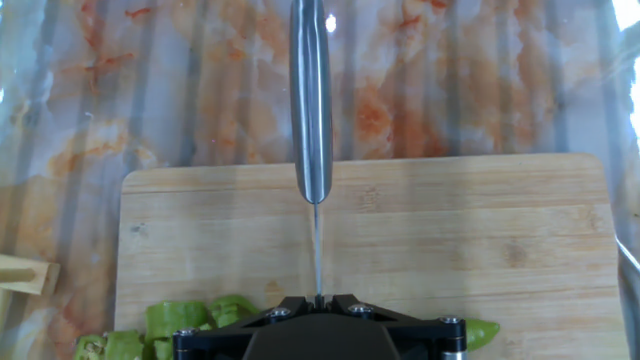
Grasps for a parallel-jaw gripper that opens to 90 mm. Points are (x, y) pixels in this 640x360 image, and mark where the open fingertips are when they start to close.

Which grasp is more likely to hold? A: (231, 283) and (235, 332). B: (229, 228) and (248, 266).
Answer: A

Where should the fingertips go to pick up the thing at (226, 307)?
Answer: [[223, 279], [231, 337]]

